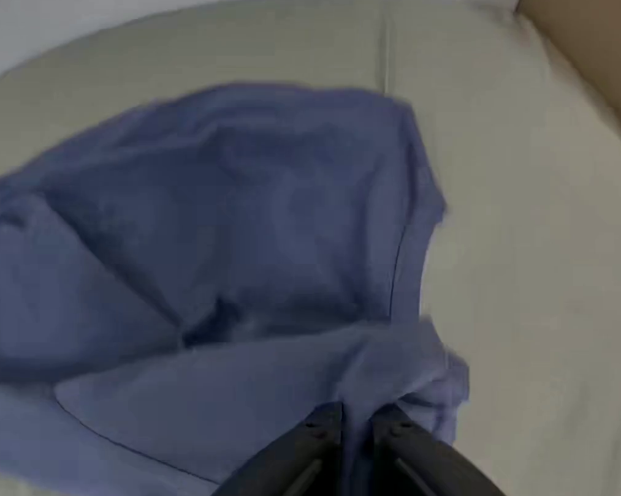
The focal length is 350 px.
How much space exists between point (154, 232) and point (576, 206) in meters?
0.326

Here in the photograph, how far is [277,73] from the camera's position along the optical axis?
33.2cm

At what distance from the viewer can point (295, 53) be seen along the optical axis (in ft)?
1.159

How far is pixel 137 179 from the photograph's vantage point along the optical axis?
24.0 centimetres

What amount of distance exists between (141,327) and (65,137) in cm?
26.3

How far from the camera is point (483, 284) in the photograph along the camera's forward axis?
202mm

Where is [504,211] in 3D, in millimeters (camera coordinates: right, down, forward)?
(144, -29, 231)

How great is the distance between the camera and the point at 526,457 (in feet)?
0.475

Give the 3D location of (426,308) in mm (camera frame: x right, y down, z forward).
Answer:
(69, 36, 196)

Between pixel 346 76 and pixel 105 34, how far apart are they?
45.0 centimetres

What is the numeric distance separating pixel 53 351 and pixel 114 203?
0.371 ft

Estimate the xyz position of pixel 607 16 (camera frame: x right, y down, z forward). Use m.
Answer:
(0.392, -0.333, 0.286)

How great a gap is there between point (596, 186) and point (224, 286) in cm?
32.4

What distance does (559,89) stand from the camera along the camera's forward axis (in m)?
0.330

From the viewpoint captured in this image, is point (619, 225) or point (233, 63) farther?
point (233, 63)

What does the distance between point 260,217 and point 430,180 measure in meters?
0.124

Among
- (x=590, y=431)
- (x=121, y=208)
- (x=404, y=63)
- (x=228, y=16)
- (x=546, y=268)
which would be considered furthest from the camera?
(x=228, y=16)

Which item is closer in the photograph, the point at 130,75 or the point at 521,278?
the point at 521,278

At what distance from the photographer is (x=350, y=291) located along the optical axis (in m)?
0.194

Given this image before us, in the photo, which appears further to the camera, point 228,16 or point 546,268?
point 228,16

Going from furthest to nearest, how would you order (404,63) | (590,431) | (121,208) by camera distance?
(404,63) > (121,208) > (590,431)

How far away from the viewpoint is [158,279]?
8.04 inches

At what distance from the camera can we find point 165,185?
0.774 ft
